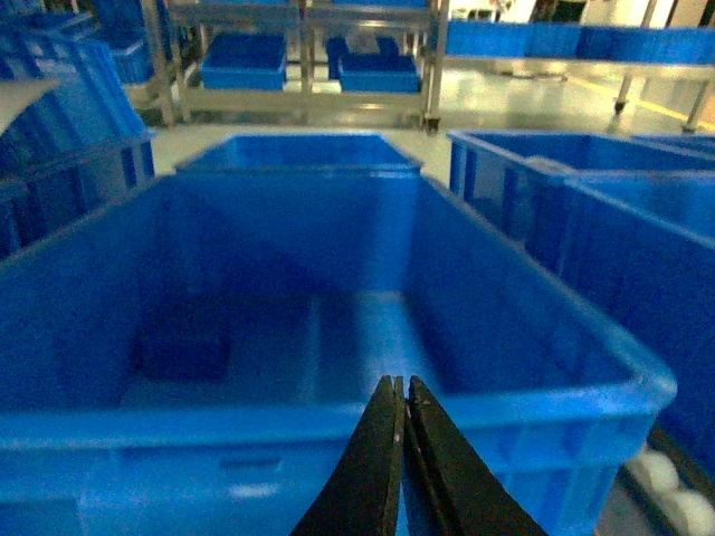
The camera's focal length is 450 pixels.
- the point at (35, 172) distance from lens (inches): 21.3
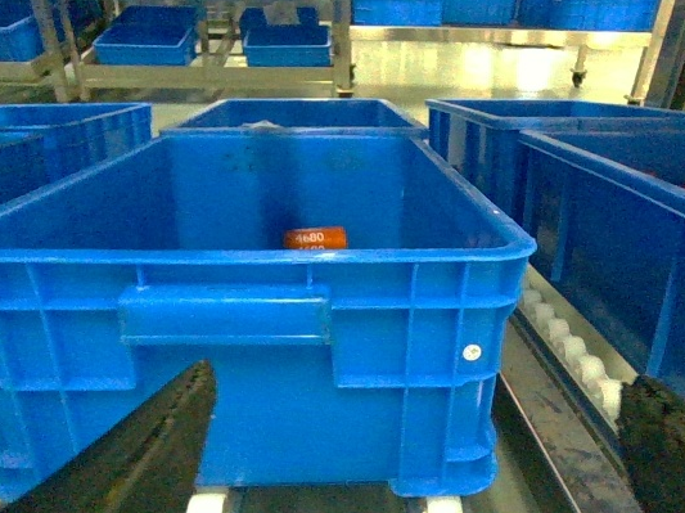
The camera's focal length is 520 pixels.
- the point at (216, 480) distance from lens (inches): 12.9
